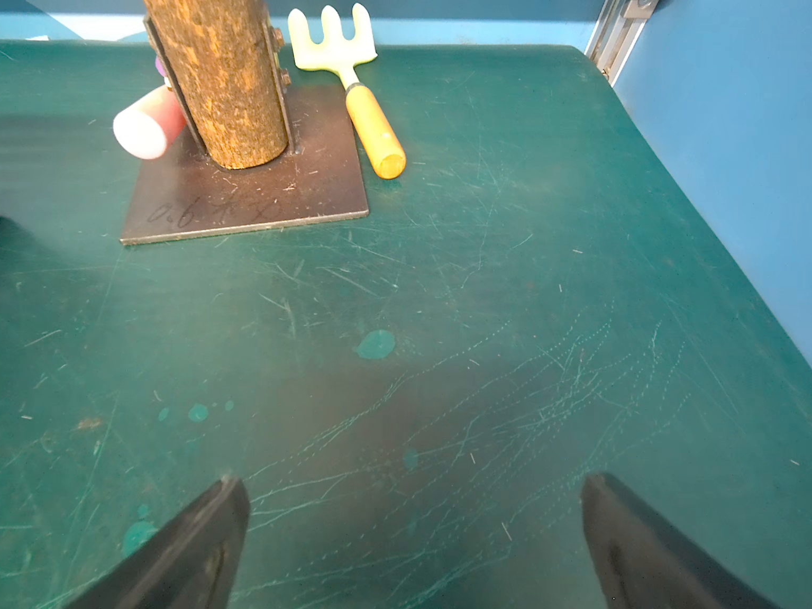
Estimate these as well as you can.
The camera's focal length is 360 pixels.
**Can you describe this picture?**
A scratched surface with blue panels beside it holds a small three-pronged garden fork and an upright piece of wood fixed to a flat square base, with two blurry dark gripper fingers in the foreground.

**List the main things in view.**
Toy garden fork, wooden post on a base plate, pink cylindrical object, scratched surface, blue panels, gripper fingers.

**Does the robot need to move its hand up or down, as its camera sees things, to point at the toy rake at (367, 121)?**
up

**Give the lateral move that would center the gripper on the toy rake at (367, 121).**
3.2cm to the left

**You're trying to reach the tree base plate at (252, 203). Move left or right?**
left

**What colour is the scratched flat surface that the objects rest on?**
It is dark green.

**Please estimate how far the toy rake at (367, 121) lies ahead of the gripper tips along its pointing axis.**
23.4cm

